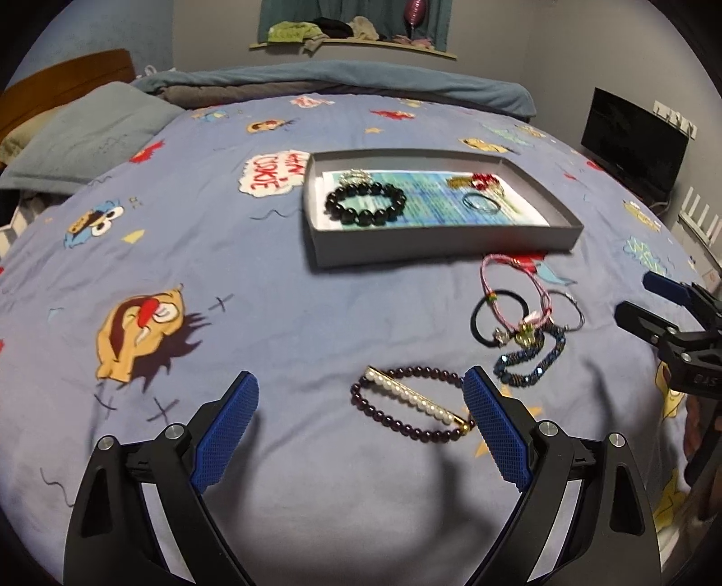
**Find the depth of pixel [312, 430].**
13.1 centimeters

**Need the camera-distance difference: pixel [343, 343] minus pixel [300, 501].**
6.8 centimeters

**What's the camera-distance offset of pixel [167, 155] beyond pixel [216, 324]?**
22.7 centimeters

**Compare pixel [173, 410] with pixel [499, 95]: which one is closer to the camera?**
Pixel [173, 410]

